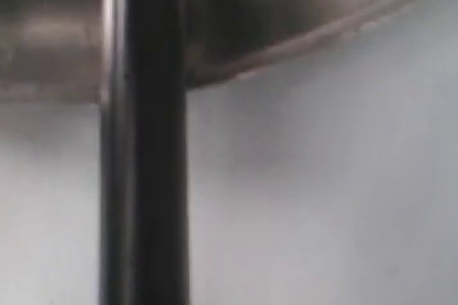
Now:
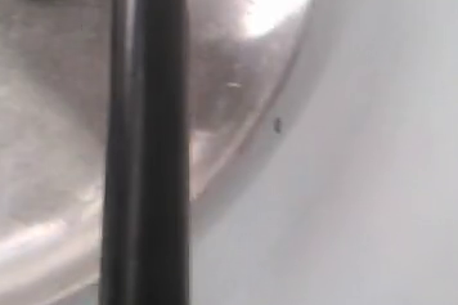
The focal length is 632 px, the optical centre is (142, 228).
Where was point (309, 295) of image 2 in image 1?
out of view
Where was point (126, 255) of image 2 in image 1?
moved
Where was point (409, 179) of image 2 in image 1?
out of view
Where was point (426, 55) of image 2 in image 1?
out of view
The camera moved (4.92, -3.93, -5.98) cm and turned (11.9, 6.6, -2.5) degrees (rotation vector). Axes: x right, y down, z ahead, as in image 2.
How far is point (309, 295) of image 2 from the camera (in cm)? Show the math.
Same point in image 1: out of view, so can't triangulate
Estimated depth ~ 19.1 cm
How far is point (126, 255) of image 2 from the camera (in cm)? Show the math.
Same point in image 1: it moved, so can't triangulate
Estimated depth ~ 10.0 cm
